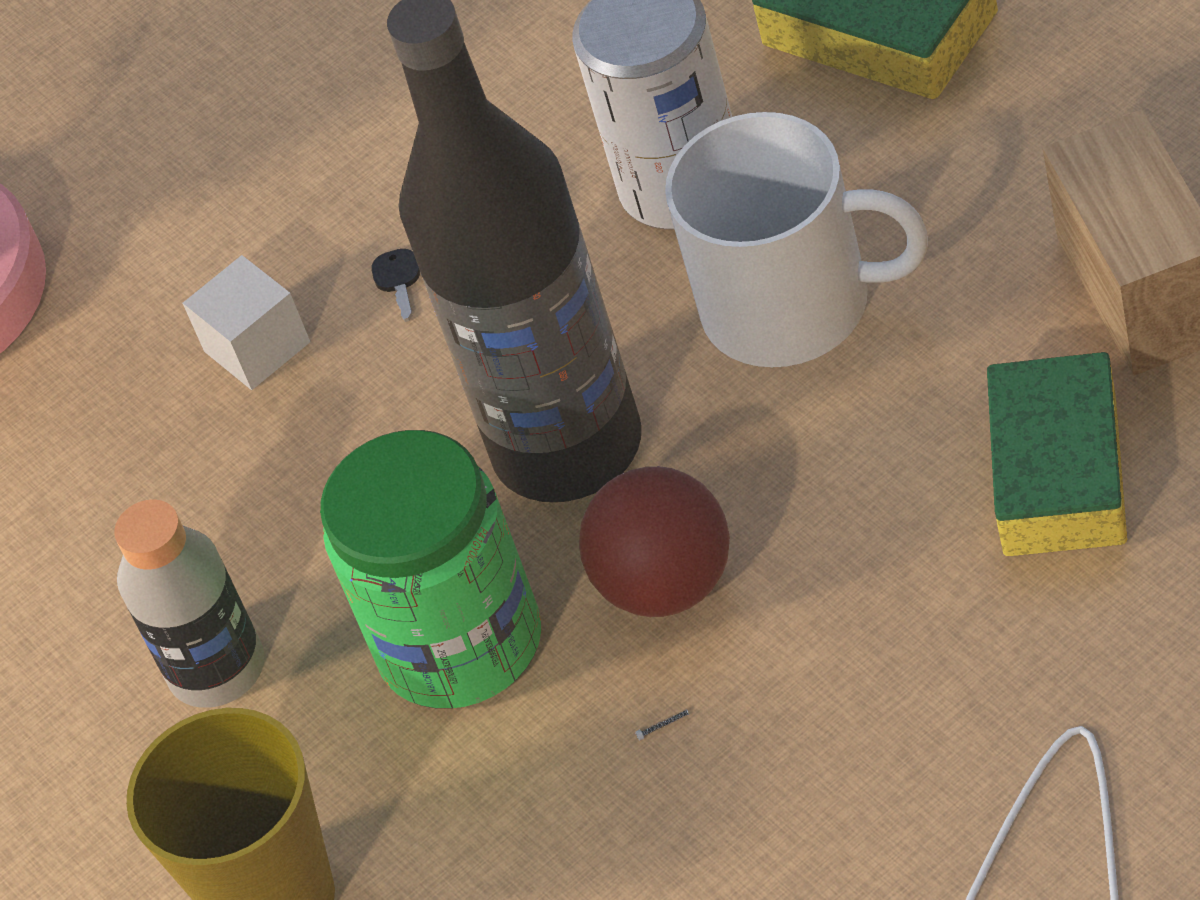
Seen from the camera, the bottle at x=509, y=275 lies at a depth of 5.7 ft.
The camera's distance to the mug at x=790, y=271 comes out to 6.0 ft.
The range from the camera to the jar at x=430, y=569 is 5.6 ft.
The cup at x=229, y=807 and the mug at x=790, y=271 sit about 1.2 ft from each other.
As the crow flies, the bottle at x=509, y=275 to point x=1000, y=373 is 0.8 ft.
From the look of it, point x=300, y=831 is 5.5 ft from the camera.
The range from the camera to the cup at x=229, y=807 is 5.7 ft.
